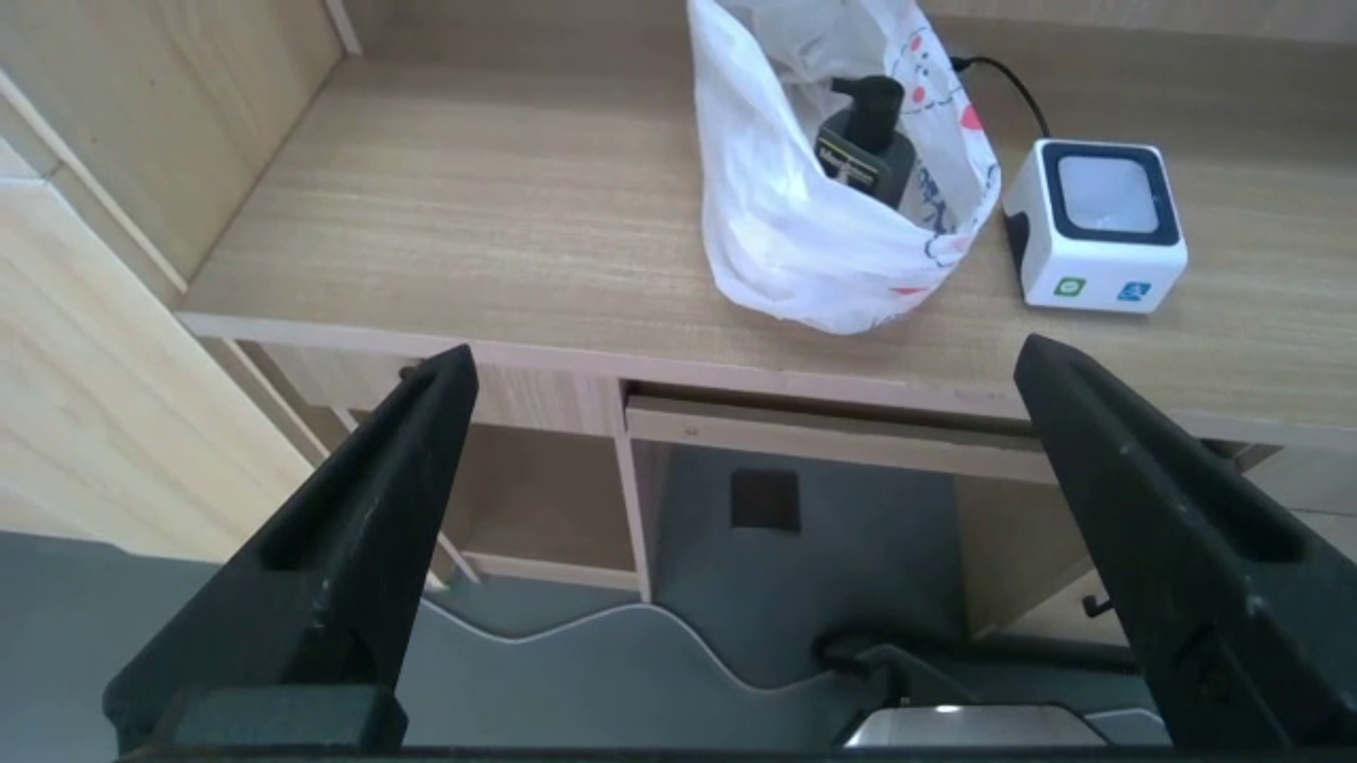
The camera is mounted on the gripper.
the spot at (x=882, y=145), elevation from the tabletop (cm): 10.0
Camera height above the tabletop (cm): 39.0
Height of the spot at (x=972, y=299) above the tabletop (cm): 0.0
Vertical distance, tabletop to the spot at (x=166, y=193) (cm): 5.4
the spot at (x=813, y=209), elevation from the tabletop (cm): 10.5
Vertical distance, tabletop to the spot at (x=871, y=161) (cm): 9.2
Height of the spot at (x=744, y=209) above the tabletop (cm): 7.9
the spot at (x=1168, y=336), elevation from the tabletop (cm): 0.0
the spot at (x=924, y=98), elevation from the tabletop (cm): 8.6
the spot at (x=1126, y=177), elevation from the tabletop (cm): 6.3
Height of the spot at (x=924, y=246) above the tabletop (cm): 8.5
